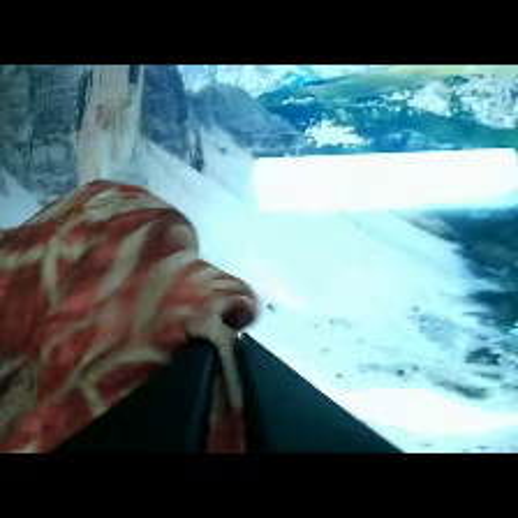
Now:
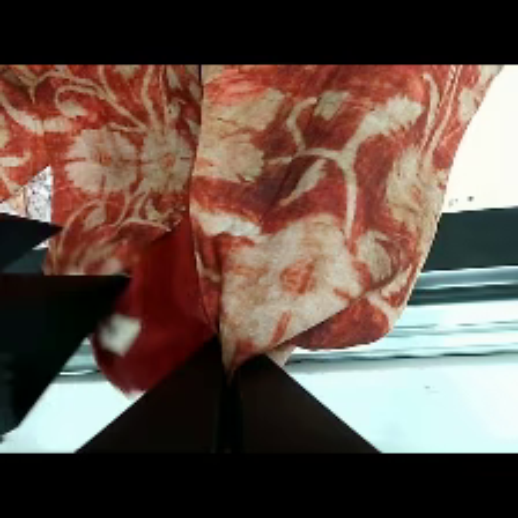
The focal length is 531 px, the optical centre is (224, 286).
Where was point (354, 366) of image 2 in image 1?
out of view
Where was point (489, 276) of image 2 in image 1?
out of view
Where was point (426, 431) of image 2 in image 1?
out of view
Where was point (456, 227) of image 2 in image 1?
out of view
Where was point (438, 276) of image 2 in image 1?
out of view
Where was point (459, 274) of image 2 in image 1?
out of view
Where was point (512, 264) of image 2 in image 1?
out of view
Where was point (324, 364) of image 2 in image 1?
out of view
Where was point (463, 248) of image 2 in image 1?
out of view
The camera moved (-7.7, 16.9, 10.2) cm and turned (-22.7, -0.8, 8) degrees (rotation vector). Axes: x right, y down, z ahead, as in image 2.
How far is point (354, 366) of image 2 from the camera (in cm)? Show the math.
Match in image 1: out of view, so can't triangulate
Depth: about 40.0 cm
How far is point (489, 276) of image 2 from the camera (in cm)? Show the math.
Match in image 1: out of view, so can't triangulate
Depth: about 37.0 cm
